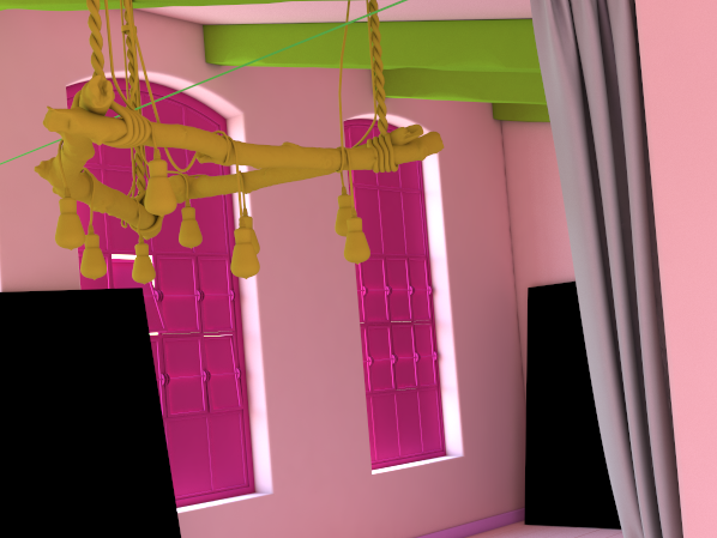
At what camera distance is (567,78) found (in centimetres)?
310

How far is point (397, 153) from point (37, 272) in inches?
123

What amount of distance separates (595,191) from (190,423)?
4.88 metres

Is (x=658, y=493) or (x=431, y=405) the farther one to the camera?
(x=431, y=405)

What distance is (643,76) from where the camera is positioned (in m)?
2.87

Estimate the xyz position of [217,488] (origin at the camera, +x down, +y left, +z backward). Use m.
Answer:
(1.59, 1.02, -7.61)

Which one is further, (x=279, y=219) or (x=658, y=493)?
(x=279, y=219)

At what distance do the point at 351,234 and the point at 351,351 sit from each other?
4.51 metres

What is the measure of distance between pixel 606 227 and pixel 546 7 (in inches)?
26.4

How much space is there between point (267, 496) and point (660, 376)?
517 cm

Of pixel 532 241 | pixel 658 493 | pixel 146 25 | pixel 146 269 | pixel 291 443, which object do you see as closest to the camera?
pixel 658 493

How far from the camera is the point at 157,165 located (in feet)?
11.1

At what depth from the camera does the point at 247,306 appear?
791 cm

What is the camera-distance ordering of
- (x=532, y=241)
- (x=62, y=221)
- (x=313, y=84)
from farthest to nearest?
1. (x=532, y=241)
2. (x=313, y=84)
3. (x=62, y=221)

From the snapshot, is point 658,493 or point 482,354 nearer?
point 658,493

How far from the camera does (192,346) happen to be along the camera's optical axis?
7594 mm

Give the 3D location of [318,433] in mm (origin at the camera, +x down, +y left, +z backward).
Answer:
(1264, 309, -8115)

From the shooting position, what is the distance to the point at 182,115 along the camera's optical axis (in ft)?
25.6

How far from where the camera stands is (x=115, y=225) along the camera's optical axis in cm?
725

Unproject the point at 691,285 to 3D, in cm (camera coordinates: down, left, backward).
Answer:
(4, -86, -277)

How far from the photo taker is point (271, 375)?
7832 mm

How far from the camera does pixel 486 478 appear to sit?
962 cm

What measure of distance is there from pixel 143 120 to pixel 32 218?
3.42m
